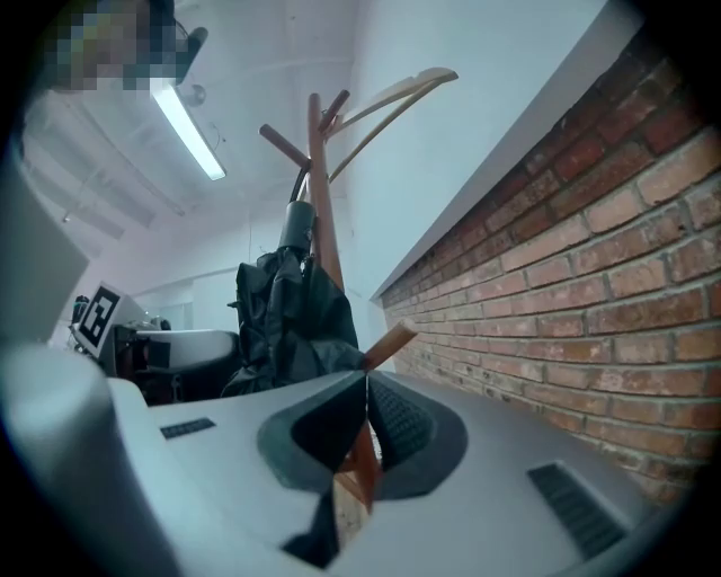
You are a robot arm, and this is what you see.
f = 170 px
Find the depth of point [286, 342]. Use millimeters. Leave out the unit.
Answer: 116
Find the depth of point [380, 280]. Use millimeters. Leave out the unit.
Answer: 1230
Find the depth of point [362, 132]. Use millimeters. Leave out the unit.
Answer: 990
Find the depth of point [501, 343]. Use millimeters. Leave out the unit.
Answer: 409
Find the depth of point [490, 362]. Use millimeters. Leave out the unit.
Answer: 454
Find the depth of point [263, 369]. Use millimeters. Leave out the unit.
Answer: 109
